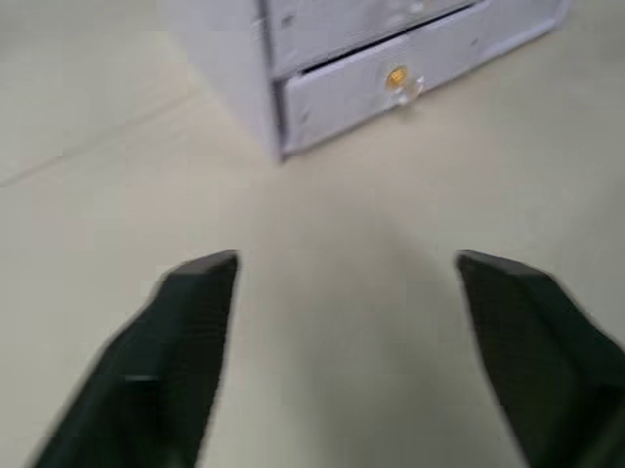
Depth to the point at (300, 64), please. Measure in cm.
The point at (300, 64) sits about 20.5 centimetres away.

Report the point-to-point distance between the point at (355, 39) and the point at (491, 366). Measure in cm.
About 18.7 centimetres.

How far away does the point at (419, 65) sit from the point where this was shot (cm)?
Estimated at 25.0 centimetres.

